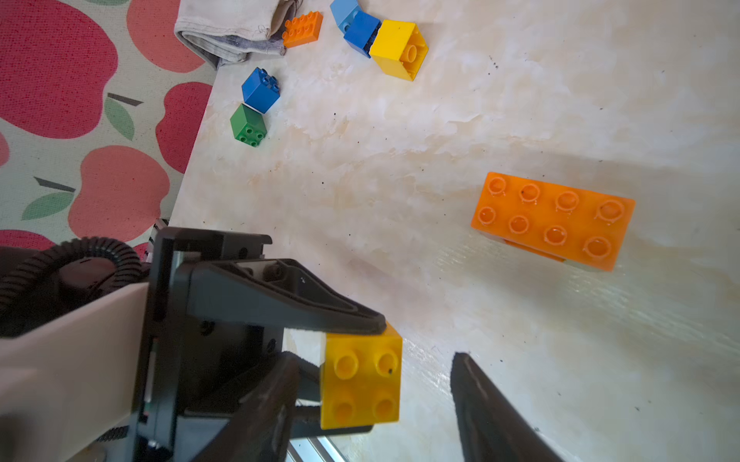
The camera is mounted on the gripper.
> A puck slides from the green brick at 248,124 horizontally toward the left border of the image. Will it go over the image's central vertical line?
no
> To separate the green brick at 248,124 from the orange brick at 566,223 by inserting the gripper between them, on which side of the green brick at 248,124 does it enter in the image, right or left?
right
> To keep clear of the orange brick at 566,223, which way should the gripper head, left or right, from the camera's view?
left
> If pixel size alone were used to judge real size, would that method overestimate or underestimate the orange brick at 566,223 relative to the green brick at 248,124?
overestimate
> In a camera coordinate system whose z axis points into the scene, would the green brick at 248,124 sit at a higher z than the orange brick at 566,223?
yes
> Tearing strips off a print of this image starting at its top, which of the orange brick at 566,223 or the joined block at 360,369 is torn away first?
the orange brick
